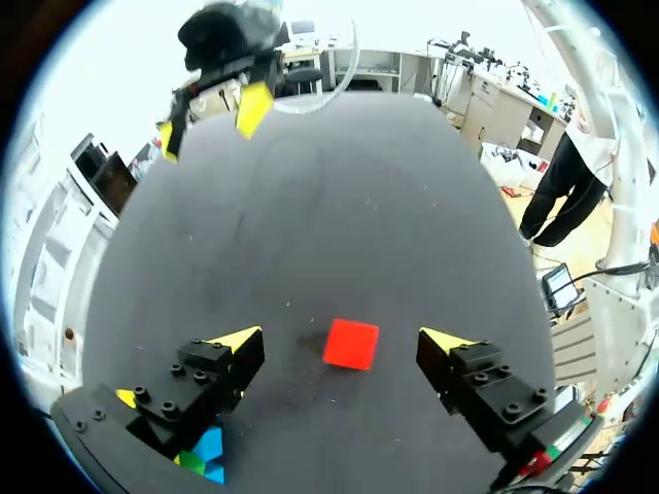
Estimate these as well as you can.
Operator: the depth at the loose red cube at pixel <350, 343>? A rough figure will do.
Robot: 0.13 metres
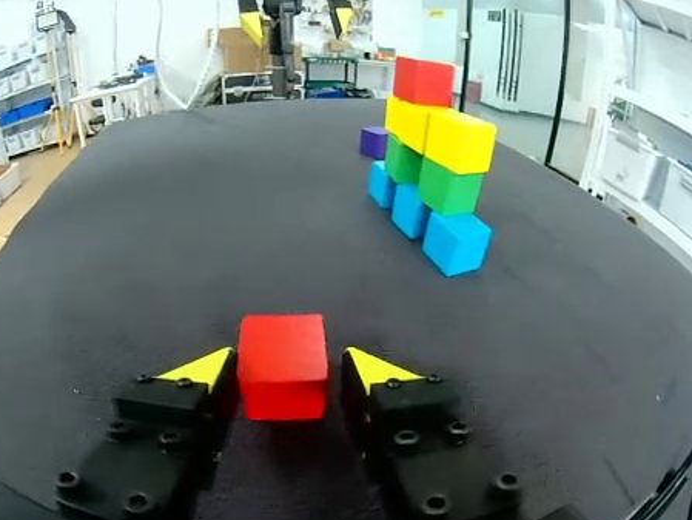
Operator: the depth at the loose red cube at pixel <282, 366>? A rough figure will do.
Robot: 0.10 metres
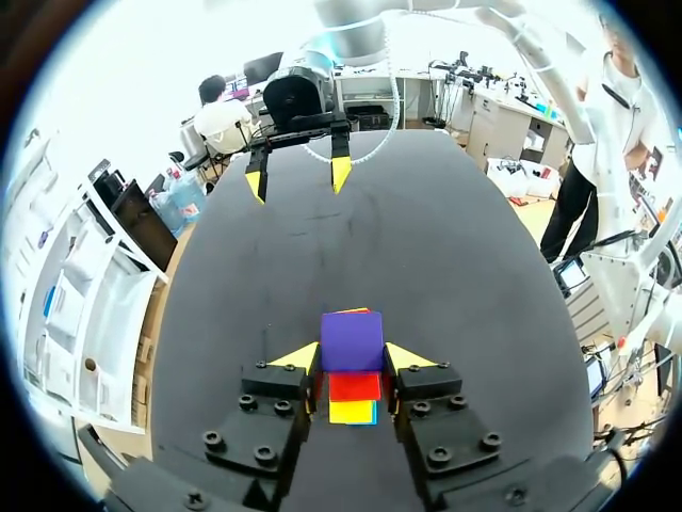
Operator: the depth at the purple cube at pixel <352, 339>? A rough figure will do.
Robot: 0.10 metres
